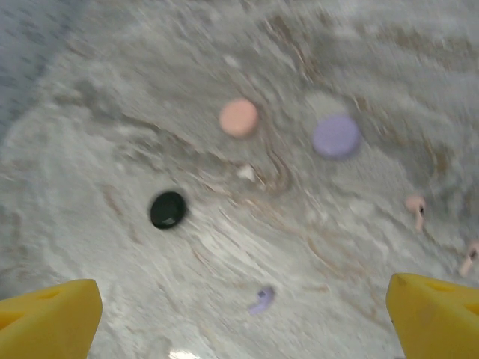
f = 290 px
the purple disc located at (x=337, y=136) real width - 4.8 cm
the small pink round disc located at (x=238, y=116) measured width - 4.9 cm
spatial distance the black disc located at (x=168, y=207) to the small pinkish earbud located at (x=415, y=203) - 26.3 cm
